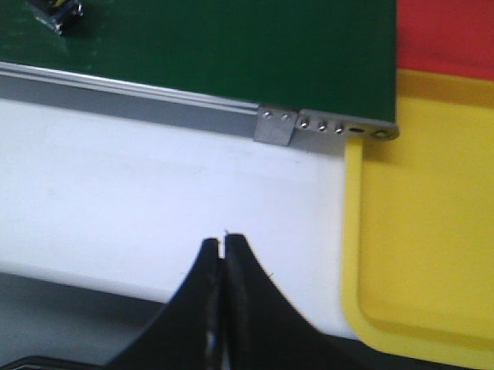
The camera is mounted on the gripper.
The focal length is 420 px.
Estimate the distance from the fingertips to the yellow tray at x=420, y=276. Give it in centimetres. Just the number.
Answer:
29.0
